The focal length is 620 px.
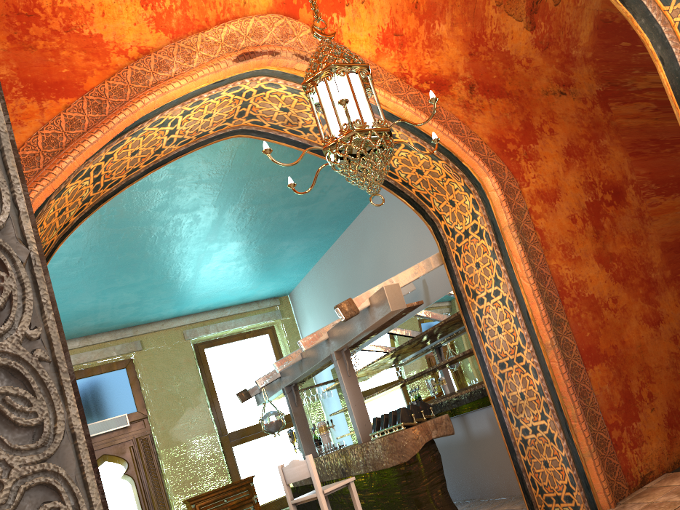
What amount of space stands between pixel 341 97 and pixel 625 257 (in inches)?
152

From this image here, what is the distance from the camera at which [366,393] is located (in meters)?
10.3

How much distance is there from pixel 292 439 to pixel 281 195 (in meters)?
12.2

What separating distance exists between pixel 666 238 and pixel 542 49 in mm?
2493

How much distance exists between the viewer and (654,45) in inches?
152

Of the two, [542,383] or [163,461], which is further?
[163,461]

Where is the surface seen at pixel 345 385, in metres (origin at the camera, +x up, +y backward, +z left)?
(-1.50, -7.23, -0.08)

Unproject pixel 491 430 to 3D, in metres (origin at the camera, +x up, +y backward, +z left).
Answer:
(-2.14, -7.28, -1.83)

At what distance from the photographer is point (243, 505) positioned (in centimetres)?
1090

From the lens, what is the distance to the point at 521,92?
629 cm

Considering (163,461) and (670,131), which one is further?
(163,461)

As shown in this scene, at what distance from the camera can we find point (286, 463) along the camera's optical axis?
11980 millimetres

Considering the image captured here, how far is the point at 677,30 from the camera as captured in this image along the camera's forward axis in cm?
369

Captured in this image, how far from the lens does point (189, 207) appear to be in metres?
7.77

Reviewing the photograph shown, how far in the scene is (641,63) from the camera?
7180 mm

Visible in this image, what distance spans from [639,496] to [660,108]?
4706 millimetres

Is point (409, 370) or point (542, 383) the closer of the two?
point (542, 383)

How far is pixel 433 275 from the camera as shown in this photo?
7.96 meters

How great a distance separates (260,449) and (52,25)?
882 cm

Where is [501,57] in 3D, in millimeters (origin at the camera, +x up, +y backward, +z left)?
(2017, -6298, -1587)

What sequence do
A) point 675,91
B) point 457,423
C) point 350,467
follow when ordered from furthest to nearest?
point 457,423, point 350,467, point 675,91

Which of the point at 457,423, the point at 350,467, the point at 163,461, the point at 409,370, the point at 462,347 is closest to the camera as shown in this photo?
the point at 350,467

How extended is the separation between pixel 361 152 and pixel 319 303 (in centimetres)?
752
